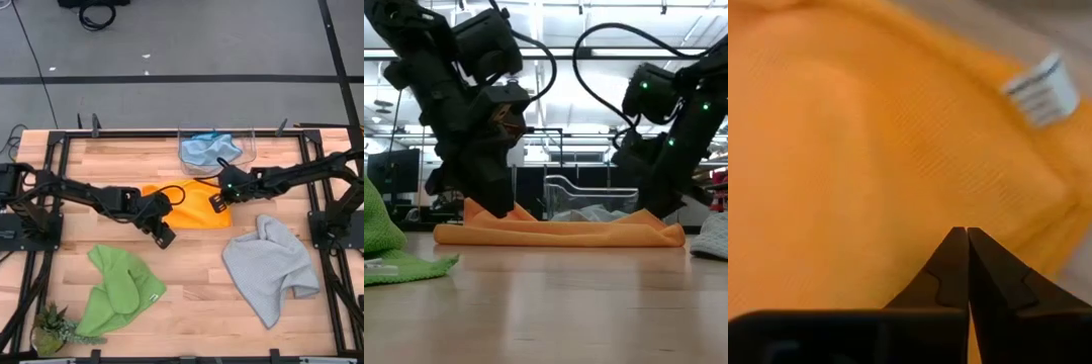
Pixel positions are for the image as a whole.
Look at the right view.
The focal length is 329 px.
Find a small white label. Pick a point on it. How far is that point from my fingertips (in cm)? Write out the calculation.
Where the fingertips would meet: at (971, 240), depth ≈ 10.9 cm
Small white label: at (1041, 88), depth ≈ 11.9 cm
Forward = object depth - fingertip depth = 11.9 - 10.9 = 1.0 cm
Right of the fingertips ≈ 2.7 cm
Down from the fingertips ≈ -5.3 cm
Total distance = √(forward² + right² + down²) = √(1.0² + 2.7² + (-5.3)²) = 6.0 cm
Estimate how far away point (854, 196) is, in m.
0.13
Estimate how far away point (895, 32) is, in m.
0.14
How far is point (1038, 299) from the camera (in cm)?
6.1
